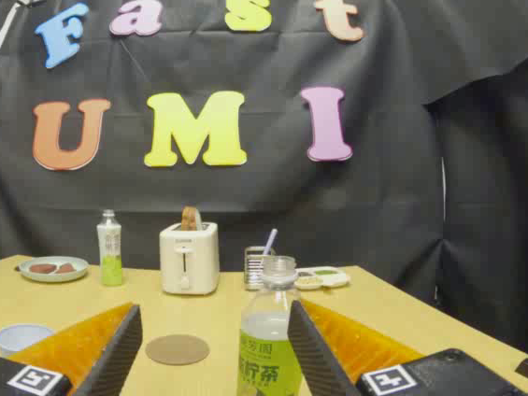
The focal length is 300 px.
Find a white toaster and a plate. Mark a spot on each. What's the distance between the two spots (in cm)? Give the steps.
White toaster: pixel (189, 258), depth ≈ 64.5 cm
Plate: pixel (53, 268), depth ≈ 72.0 cm
Difference across the image ≈ 40.6 cm
Depth difference = 72.0 − 64.5 = 7.5 cm
Straight-line distance = √(difference across the image² + depth difference²) = √(40.6² + 7.5²) = 41.3 cm
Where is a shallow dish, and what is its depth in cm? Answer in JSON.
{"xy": [322, 276], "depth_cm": 69.3}
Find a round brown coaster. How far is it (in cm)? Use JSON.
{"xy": [178, 349], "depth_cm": 37.3}
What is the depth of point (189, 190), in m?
0.941
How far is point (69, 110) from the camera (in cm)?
97.8
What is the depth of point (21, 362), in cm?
7.1
